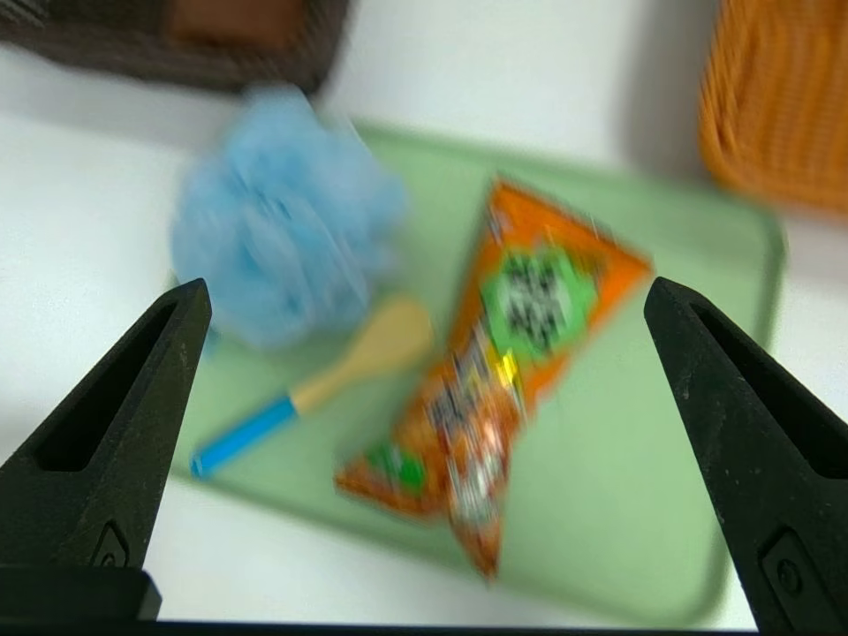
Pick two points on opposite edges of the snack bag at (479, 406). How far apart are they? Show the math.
Actual size: about 20.4 cm
Endpoints: (419, 517), (582, 220)
Size in pixels = sqrt((582 - 419)^2 + (517 - 220)^2) = 339 px
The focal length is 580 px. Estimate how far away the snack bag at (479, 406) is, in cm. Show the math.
Distance = focal length * actual size / size in pixels = 580 * 20.4 / 339 = 34.9 cm
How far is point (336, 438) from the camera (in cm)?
37.4
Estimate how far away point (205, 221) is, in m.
0.301
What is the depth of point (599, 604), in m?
0.334
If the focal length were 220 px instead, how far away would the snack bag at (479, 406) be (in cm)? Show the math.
Distance = focal length * actual size / size in pixels = 220 * 20.4 / 339 = 13.2 cm
